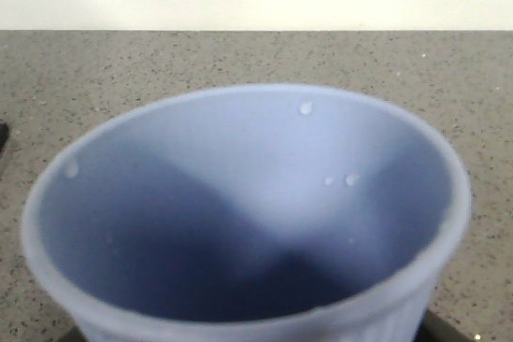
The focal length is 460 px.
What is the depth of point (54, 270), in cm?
6.8
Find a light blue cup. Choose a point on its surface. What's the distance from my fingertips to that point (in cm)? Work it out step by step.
Where the fingertips would meet: at (262, 338), depth ~ 11.7 cm
Light blue cup: at (244, 243), depth ~ 13.1 cm
Ahead = object depth - fingertip depth = 13.1 - 11.7 = 1.4 cm
Right of the fingertips ~ -0.5 cm
Down from the fingertips ~ -2.3 cm
Distance = sqrt(ahead**2 + right**2 + down**2) = sqrt(1.4**2 + (-0.5)**2 + (-2.3)**2) = 2.7 cm
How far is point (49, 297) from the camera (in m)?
0.214
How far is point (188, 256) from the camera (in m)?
0.125
